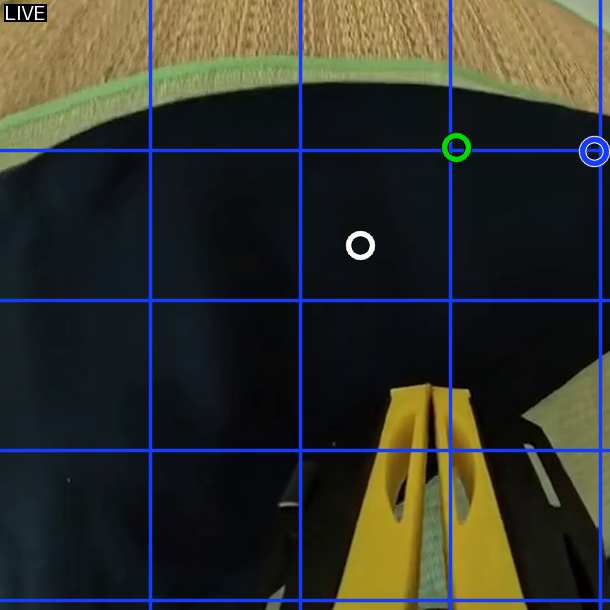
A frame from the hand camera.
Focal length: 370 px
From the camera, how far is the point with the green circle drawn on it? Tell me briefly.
I'd estimate 0.265 m.
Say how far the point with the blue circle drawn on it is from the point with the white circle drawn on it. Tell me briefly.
Best guess: 0.290 m.
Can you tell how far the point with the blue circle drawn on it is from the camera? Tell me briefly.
Around 0.296 m.
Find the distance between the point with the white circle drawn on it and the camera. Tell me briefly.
Maybe 0.226 m.
